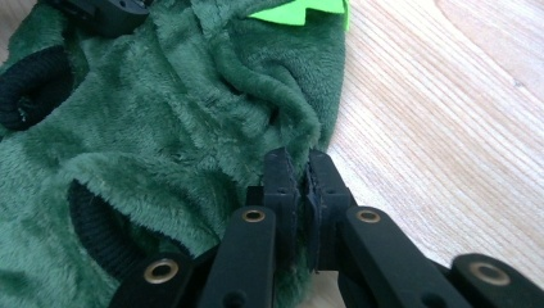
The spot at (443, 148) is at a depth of 4.5 inches.
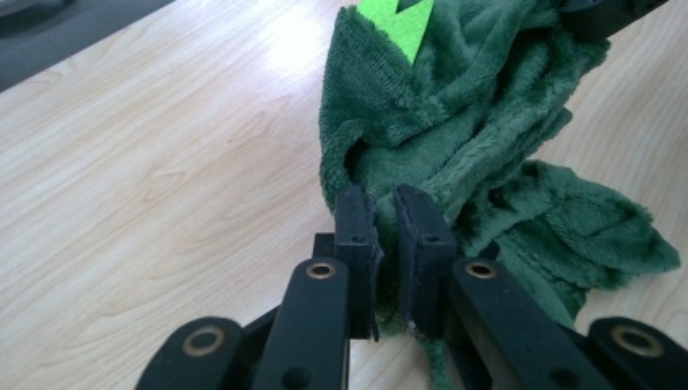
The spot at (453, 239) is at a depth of 3.0 inches.
